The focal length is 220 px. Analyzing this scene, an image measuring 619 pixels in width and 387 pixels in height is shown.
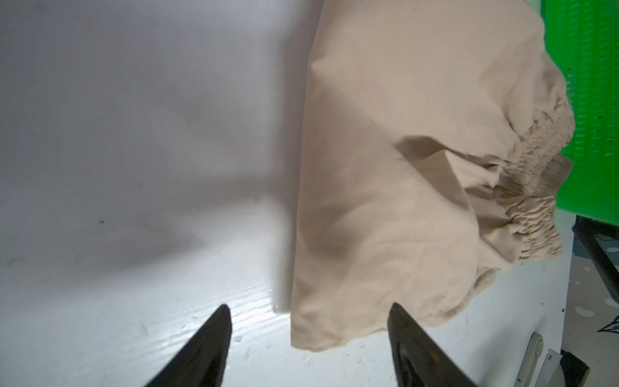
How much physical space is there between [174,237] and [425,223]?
13.5 cm

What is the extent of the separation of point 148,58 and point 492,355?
1.574ft

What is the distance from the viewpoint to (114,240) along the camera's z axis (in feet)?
0.34

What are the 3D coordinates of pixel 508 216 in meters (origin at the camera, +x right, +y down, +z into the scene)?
(0.170, 0.018, 0.187)

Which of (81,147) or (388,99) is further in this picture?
(388,99)

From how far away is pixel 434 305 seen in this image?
14.3cm

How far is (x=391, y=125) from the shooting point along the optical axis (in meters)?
0.15

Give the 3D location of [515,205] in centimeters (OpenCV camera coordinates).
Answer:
(17.6, 0.9, 18.7)

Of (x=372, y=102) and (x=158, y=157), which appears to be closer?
(x=158, y=157)

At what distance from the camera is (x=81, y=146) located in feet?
0.31

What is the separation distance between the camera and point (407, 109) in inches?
5.84

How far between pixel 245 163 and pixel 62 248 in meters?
0.09

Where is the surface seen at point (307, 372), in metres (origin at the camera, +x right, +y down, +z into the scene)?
(-0.001, 0.125, 0.166)

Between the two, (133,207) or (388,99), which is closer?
(133,207)

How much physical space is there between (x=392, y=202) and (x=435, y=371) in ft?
0.22

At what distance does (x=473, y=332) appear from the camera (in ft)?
0.92

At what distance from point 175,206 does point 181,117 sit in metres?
0.04

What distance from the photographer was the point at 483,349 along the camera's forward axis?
297 millimetres

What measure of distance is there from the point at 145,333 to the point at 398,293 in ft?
0.46

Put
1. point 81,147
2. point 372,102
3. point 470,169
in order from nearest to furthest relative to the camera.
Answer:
point 81,147 → point 372,102 → point 470,169

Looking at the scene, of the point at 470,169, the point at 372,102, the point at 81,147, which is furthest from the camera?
the point at 470,169

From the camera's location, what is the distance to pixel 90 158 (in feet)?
0.32

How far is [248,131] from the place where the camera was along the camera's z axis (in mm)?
126
